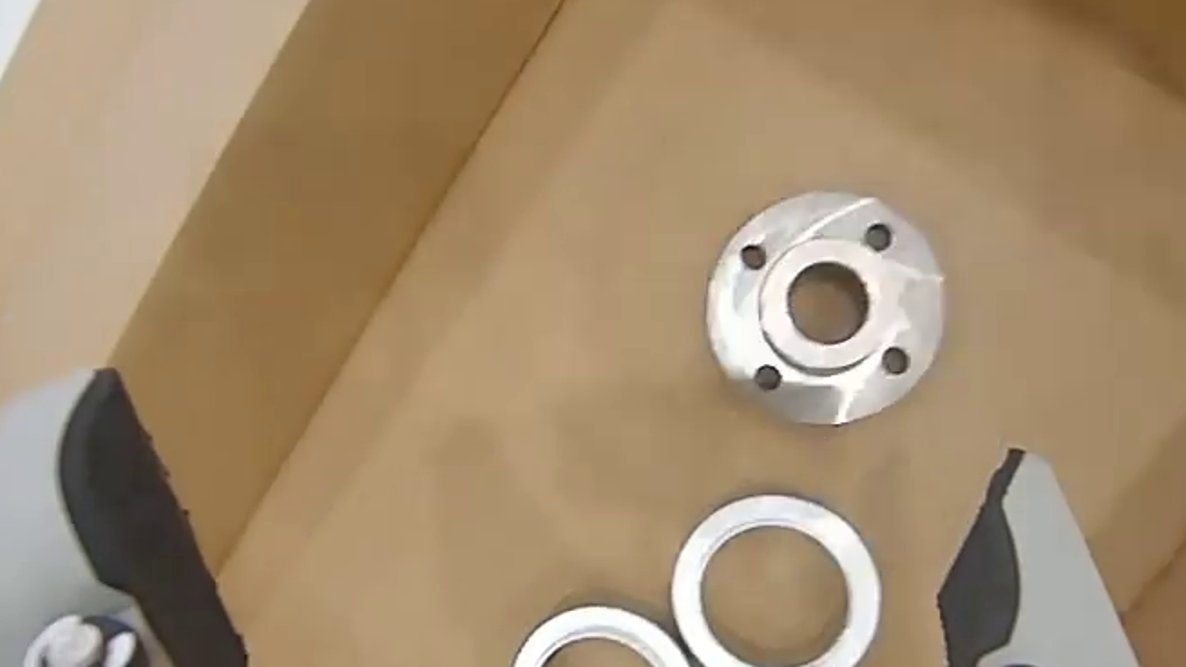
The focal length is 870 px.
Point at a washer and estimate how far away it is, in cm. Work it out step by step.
Position in the image: (765, 510)
Edge pixels: (672, 596), (879, 596)
Size in pixels = 879 - 672 = 207 px
Actual size ≈ 4.9 cm
Depth = focal length * actual size / size in pixels = 870 * 4.9 / 207 = 20.6 cm
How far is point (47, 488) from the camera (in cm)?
8.6
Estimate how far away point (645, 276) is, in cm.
22.7
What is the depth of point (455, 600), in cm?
24.4
